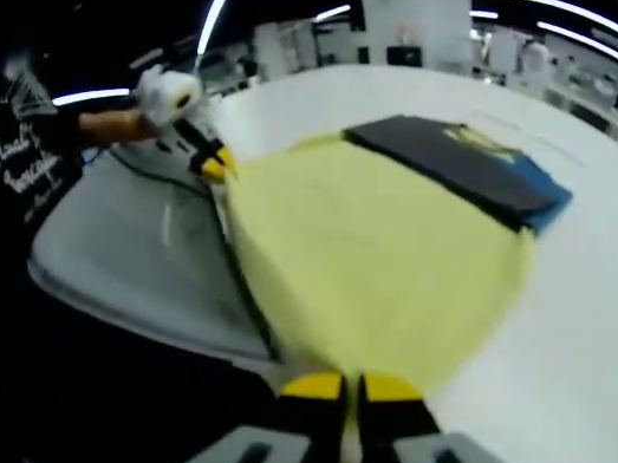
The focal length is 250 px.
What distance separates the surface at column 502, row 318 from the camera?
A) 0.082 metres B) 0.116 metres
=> B
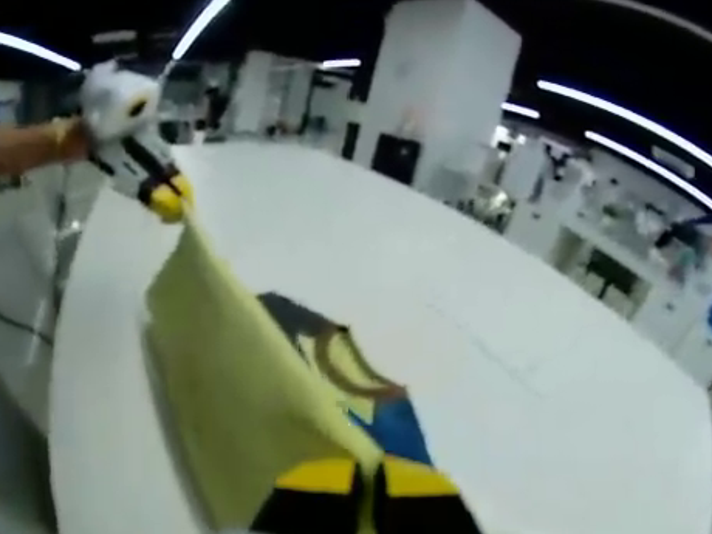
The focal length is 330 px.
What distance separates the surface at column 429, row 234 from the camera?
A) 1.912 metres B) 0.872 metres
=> B
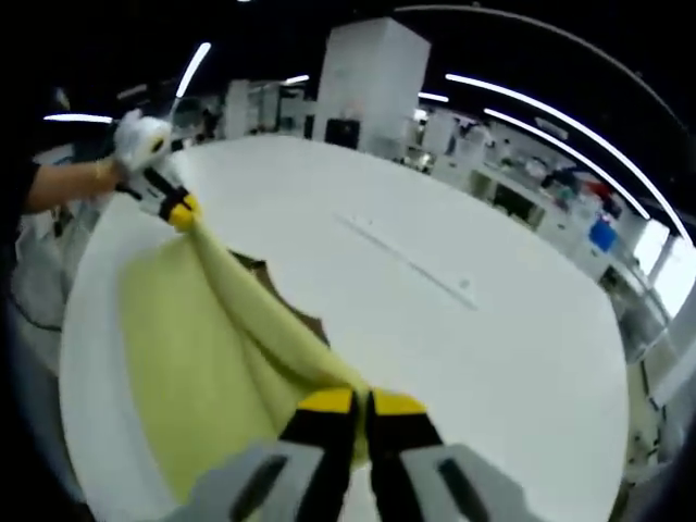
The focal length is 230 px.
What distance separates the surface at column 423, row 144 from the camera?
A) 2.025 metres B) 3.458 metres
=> A
